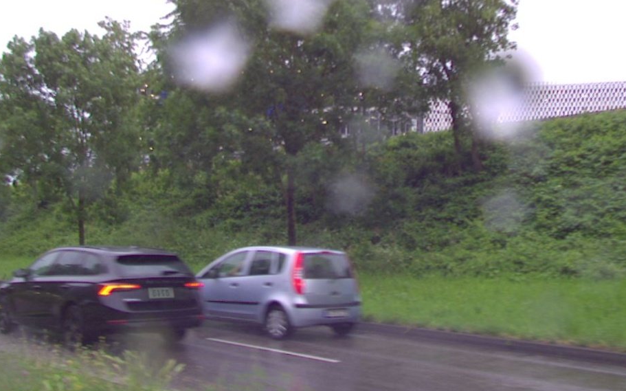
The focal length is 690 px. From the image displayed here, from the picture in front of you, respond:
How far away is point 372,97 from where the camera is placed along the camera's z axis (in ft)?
69.6

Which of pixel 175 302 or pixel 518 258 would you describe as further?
pixel 518 258

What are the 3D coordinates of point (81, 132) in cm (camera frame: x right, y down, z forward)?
(-1042, -275, 3130)

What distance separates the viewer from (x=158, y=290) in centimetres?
832

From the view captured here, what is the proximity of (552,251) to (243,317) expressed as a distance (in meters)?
12.6

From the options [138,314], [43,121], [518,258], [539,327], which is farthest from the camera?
[43,121]

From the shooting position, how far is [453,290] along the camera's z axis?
16134mm

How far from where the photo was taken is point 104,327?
8945 millimetres

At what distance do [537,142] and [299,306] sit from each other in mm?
18339

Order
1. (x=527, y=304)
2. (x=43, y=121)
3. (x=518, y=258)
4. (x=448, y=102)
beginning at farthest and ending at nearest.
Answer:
(x=43, y=121), (x=448, y=102), (x=518, y=258), (x=527, y=304)

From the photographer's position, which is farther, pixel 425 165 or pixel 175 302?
pixel 425 165

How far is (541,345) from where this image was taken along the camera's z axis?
1011 cm

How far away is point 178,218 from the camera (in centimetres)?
3849

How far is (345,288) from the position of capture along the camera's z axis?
33.5ft

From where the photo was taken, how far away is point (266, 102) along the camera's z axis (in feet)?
59.8

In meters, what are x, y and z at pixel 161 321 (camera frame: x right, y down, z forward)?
(-1.82, 1.47, 8.22)

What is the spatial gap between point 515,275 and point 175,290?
11.2 metres

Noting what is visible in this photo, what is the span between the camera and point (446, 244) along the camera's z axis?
22.6 metres

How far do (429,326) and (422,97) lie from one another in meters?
13.2

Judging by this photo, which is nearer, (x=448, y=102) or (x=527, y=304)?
(x=527, y=304)

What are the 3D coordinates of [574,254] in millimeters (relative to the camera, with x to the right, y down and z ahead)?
(6490, 1430, 16818)

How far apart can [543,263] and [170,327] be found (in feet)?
38.9

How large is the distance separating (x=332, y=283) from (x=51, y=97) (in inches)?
912
